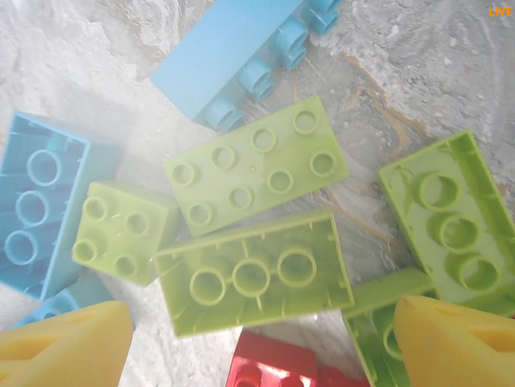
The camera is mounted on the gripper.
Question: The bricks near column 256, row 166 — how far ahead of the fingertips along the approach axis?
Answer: 40 mm

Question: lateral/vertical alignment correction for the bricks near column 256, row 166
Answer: Left 2 mm, up 32 mm

